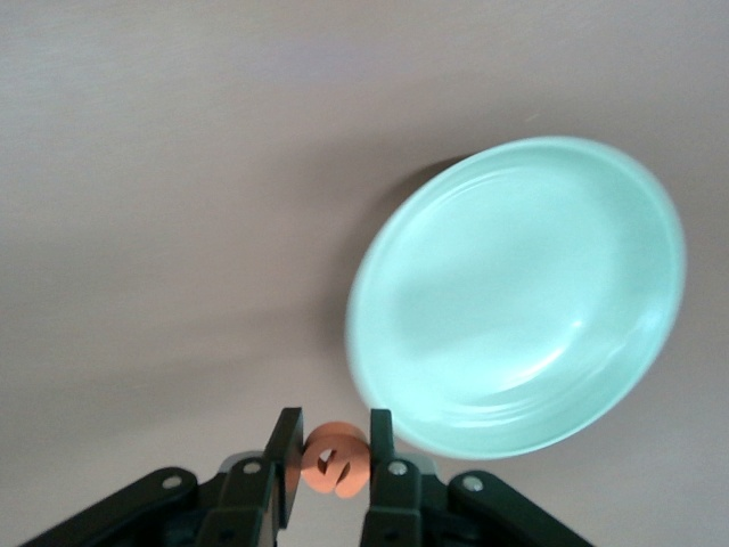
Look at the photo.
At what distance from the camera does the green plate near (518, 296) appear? 27.0 cm
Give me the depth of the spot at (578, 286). 27.4 cm
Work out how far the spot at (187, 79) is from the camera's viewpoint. 20.7 cm
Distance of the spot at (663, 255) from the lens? 25.8 cm
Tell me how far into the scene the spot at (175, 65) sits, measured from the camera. 20.4 cm
